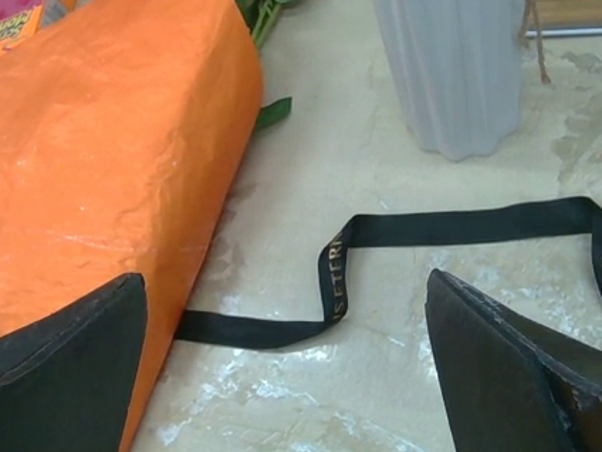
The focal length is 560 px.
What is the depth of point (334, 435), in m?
0.36
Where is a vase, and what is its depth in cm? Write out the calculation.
Pixel: (450, 23)
Endpoints: (378, 20), (523, 10)
Size in the image = √((523 − 378)² + (20 − 10)²) = 145 px
Actual size ≈ 7.4 cm
Depth = focal length × actual size / size in the image = 560 × 7.4 / 145 = 28.6 cm
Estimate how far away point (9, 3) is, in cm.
59.9
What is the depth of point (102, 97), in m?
0.38
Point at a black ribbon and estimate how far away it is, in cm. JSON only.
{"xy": [577, 215], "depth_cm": 35.6}
